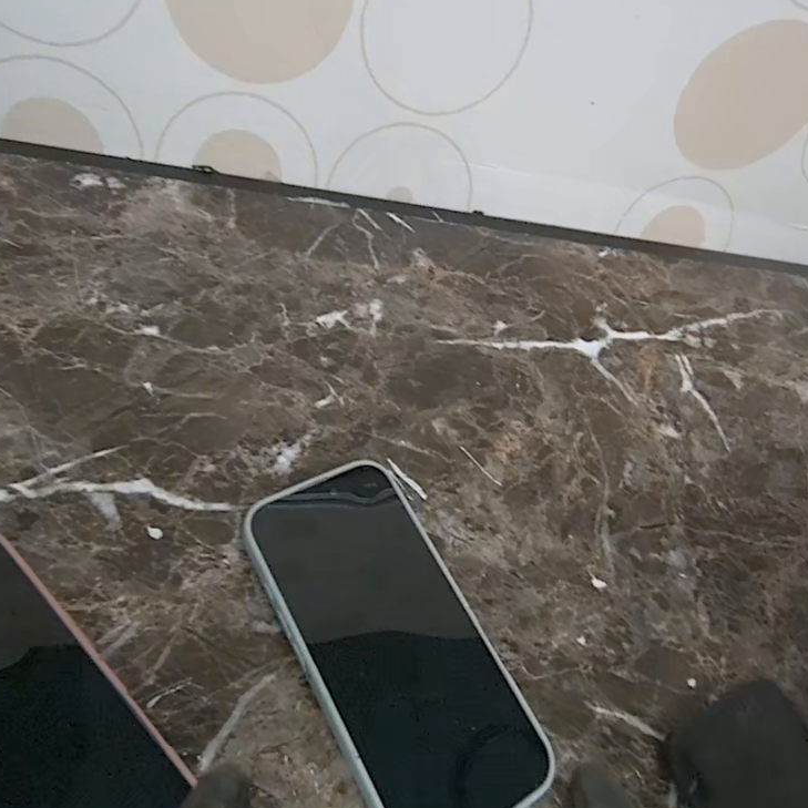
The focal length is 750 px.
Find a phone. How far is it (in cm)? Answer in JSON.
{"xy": [445, 742], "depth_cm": 28.9}
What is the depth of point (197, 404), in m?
0.357
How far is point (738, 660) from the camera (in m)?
0.357
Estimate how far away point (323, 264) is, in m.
0.438
